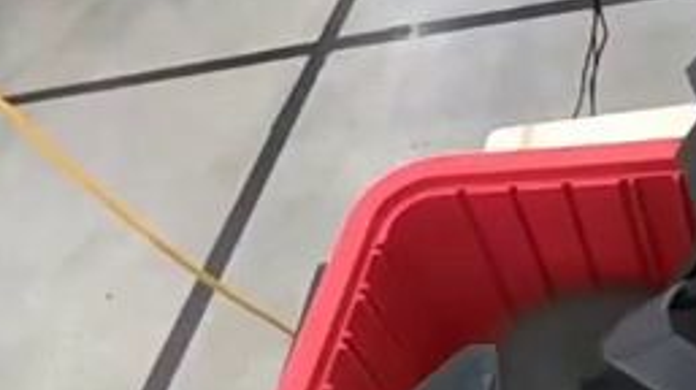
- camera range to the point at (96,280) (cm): 252
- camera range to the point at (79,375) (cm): 226
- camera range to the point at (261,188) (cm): 256
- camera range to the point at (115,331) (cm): 233
